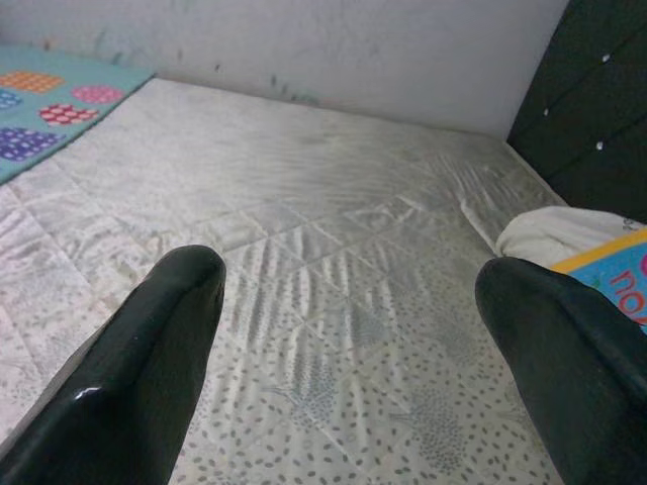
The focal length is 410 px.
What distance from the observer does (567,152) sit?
1.146 metres

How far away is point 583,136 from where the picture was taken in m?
1.094

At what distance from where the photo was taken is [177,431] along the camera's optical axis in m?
0.078

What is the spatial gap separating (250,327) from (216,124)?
736mm

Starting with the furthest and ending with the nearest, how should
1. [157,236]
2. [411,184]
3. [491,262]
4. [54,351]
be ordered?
[411,184] → [157,236] → [54,351] → [491,262]

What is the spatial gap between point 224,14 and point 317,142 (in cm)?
52.9

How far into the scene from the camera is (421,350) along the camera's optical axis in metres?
0.595

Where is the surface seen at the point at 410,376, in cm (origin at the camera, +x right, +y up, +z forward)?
(11.4, -18.3, 55.2)

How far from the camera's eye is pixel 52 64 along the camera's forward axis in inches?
48.36

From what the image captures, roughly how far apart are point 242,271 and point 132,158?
442 millimetres

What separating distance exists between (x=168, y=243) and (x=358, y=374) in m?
0.382

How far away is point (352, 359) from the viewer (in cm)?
55.6

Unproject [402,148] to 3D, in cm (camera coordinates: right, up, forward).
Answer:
(22.9, 28.0, 123.5)

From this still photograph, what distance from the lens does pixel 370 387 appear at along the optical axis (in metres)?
0.524

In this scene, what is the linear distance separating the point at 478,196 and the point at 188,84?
3.219ft

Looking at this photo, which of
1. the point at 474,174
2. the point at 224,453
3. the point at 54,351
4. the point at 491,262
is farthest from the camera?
the point at 474,174

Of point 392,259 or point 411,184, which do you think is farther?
point 411,184

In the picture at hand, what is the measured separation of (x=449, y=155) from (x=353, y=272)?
2.329ft

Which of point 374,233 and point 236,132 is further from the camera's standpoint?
point 236,132

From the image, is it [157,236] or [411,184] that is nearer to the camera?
[157,236]

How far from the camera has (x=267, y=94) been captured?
1.400 metres

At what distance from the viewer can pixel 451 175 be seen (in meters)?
1.138

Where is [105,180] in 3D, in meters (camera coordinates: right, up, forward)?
(-0.438, 0.120, 0.809)
